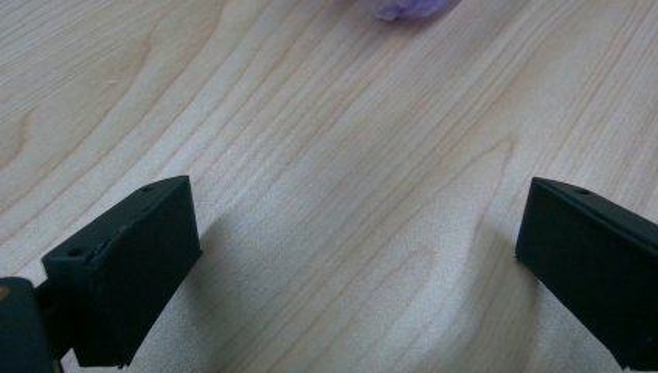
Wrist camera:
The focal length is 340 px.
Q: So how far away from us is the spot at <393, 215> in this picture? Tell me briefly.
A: Roughly 10.1 centimetres.
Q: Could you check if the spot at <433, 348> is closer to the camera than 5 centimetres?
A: no
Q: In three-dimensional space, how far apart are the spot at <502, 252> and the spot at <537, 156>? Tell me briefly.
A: They're about 3.7 centimetres apart.
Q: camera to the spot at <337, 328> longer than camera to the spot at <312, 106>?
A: no
